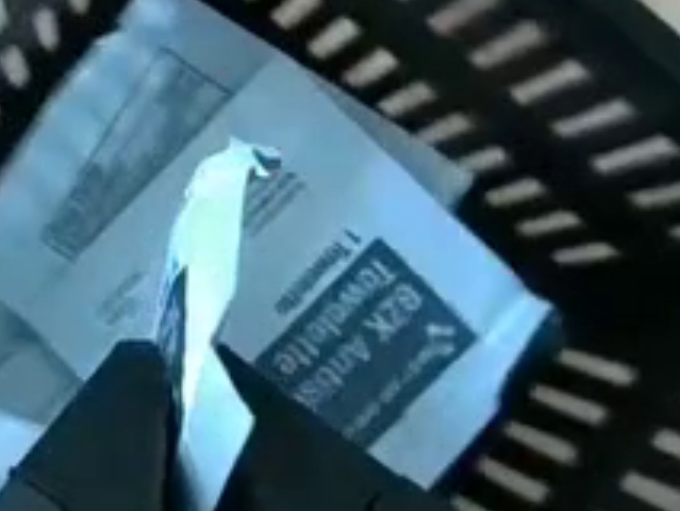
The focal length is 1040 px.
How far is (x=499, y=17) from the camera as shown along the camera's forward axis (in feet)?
0.42

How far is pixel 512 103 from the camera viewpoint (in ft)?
0.45

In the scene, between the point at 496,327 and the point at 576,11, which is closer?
the point at 576,11

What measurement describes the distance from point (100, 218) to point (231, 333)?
0.02 m

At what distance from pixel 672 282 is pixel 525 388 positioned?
0.085 feet

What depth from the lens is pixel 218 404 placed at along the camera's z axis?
88mm

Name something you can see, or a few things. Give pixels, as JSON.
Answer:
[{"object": "thin white wrapper", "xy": [199, 260]}]

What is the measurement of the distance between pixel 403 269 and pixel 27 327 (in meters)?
0.05

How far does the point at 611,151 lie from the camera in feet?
0.45

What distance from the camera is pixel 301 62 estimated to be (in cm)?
14.5

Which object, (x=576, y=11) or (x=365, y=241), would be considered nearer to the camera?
(x=576, y=11)

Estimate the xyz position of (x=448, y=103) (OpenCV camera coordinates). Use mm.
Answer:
(13, -20, 142)

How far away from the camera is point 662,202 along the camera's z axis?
13.9cm

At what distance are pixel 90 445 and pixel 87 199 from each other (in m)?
0.07

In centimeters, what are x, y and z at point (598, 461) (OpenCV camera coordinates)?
(3.2, 2.7, 14.8)

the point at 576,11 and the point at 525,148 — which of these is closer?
the point at 576,11

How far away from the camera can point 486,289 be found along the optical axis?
15.1 centimetres

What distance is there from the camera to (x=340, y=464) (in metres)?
0.08
